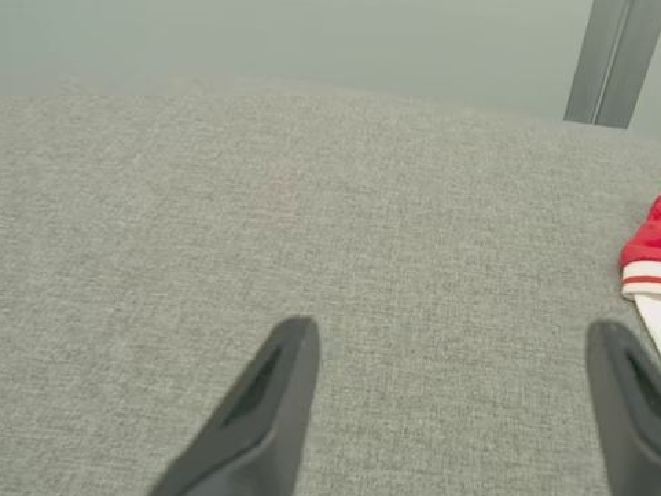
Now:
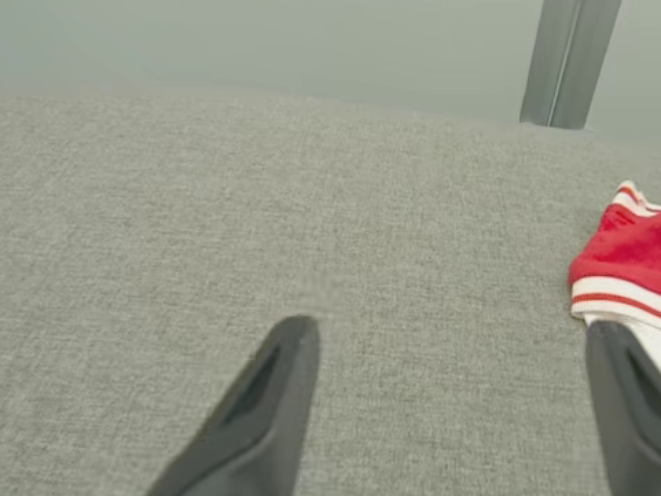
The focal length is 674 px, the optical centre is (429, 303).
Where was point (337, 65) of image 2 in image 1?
[388, 62]
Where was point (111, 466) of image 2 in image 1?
[205, 408]
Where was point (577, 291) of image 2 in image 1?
[628, 274]
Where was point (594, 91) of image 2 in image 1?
[639, 91]
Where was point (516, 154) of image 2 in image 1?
[567, 148]
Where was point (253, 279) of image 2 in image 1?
[325, 252]
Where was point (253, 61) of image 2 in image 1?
[307, 56]
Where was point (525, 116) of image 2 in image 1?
[570, 114]
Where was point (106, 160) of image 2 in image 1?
[186, 140]
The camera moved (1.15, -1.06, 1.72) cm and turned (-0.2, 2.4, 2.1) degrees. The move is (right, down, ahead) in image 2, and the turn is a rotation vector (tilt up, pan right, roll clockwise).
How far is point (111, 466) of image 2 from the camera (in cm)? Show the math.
Match in image 1: (205, 408)
Lens distortion: small
Corrected for the turn = (205, 408) rotated by (0.2, -2.4, -2.1) degrees = (177, 416)
Disparity in x = 177 - 111 = 66 px
Pixels from centre = 177 - 429 = -252 px
Depth = (focal length * move right - pixels from centre * move ahead) / disparity = (674 * 1.15 - (-252) * 1.72) / 66 = (775.1 - (-433.44)) / 66 = 1208.54 / 66 = 18.3 cm
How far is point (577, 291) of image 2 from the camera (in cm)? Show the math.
Match in image 1: (628, 274)
Lens distortion: small
Corrected for the turn = (628, 274) rotated by (0.2, -2.4, -2.1) degrees = (596, 265)
Disparity in y = 265 - 291 = -26 px
Pixels from centre = 265 - 303 = -38 px
Depth = (focal length * move down - pixels from centre * move ahead) / disparity = (674 * (-1.06) - (-38) * 1.72) / (-26) = (-714.44 - (-65.36)) / (-26) = -649.08 / (-26) = 25.0 cm
